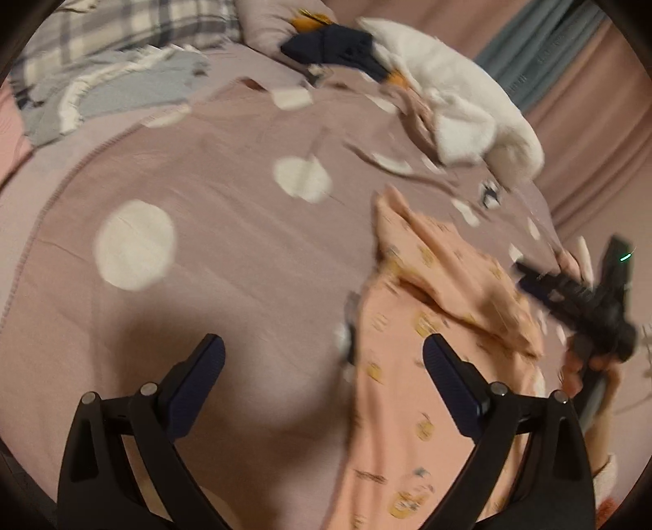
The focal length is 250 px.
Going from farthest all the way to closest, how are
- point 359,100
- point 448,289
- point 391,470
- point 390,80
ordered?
point 390,80 > point 359,100 > point 448,289 > point 391,470

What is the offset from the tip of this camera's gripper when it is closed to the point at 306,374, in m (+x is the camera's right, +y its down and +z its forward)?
(-0.012, 0.031, 0.011)

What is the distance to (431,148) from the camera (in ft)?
1.459

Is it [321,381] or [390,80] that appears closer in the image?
[321,381]

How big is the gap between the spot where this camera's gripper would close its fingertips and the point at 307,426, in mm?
60

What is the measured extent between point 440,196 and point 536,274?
22.6 centimetres

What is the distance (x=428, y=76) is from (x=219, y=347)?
1.961 feet

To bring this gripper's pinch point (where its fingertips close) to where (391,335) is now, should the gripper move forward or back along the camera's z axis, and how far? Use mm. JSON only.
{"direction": "forward", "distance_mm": 51}

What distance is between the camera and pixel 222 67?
30.9cm

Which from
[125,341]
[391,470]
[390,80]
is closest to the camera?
[125,341]

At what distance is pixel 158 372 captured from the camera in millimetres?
101

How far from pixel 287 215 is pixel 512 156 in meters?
0.557

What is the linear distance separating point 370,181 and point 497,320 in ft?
0.759

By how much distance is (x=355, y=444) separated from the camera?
127 mm

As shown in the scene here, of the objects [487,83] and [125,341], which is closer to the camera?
[125,341]

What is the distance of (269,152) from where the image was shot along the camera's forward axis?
9.09 inches

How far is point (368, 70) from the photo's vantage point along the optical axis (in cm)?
41.8

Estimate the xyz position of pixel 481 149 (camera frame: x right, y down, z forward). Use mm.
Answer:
(323, -245, 408)

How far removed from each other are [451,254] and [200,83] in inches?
16.40

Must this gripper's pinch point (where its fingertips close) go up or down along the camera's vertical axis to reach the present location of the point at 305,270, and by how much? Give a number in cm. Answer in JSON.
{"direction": "up", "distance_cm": 3.1}

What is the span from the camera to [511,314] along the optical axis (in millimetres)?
259

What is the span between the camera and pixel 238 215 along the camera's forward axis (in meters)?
0.177

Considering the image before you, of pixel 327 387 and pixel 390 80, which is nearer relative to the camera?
pixel 327 387

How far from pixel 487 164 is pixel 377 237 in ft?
1.618

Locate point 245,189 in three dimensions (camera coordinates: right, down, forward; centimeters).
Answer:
(-6.8, -6.3, 19.2)

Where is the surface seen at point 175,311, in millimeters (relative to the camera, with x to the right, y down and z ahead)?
(-87, 26, 123)

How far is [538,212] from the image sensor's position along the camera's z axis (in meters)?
0.745
